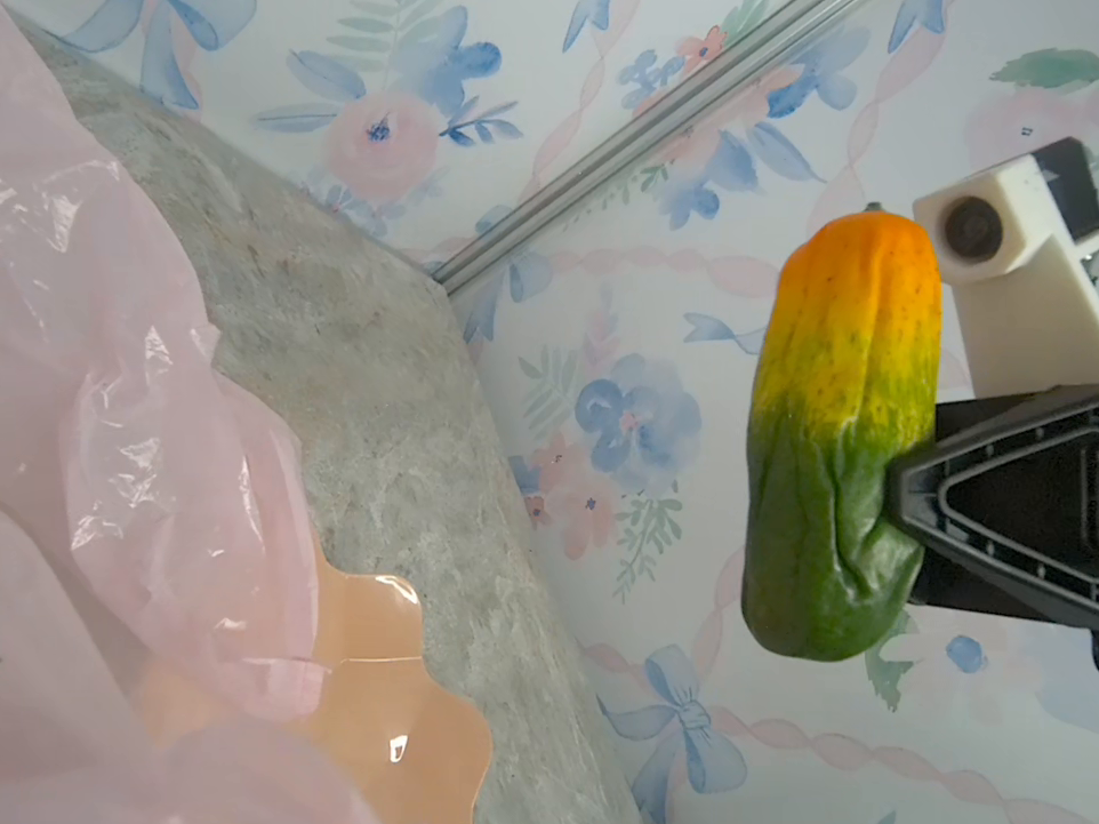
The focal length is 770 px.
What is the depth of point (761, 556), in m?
0.231
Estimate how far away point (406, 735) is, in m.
0.473
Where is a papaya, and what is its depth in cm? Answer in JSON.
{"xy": [843, 396], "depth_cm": 21.3}
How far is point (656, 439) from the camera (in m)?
0.869
